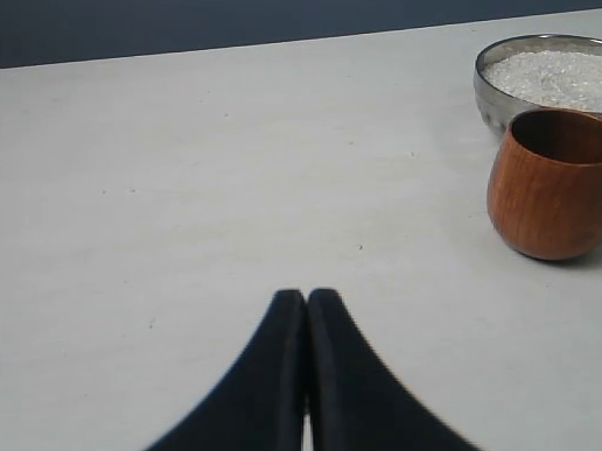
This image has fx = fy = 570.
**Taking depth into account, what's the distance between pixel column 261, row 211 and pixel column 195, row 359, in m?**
0.129 meters.

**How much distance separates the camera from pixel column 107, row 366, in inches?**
12.4 inches.

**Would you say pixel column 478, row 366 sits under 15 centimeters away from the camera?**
No.

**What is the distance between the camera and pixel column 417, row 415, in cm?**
7.5 centimeters.

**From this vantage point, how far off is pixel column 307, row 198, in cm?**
42.2 centimeters.

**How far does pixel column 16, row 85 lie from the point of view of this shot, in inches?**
23.0 inches.

